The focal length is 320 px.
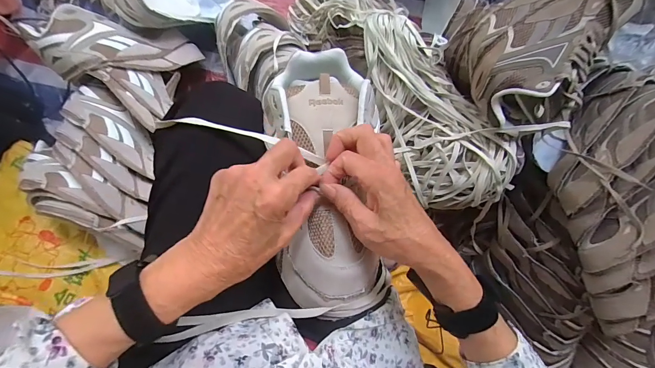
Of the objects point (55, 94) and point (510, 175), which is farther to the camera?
point (55, 94)

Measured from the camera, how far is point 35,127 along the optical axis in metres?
0.730

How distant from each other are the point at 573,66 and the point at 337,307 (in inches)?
18.58

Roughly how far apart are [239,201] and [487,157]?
406 millimetres

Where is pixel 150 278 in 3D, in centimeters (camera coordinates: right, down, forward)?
(-13.4, 7.1, 24.1)

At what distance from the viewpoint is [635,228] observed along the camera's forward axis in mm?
471

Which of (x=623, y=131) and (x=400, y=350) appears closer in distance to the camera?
(x=400, y=350)

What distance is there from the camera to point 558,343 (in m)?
0.643

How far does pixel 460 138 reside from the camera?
1.666 feet

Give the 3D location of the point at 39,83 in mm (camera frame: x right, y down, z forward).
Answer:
(-657, -229, 731)

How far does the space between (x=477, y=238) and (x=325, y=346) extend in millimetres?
542

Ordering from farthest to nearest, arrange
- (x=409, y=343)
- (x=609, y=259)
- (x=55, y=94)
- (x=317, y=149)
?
(x=55, y=94), (x=609, y=259), (x=409, y=343), (x=317, y=149)

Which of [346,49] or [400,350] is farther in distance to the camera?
[346,49]

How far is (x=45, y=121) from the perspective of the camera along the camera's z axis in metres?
0.734

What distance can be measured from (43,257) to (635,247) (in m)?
1.082

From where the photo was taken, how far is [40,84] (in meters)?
0.732

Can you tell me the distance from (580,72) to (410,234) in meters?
0.414

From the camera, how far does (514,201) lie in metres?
0.630

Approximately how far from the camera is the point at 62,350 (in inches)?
8.29

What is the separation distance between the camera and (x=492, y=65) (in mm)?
457

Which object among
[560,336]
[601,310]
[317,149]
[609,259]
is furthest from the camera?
[560,336]

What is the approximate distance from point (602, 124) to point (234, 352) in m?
0.609

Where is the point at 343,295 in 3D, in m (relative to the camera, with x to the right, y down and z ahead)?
(0.016, 0.113, 0.323)
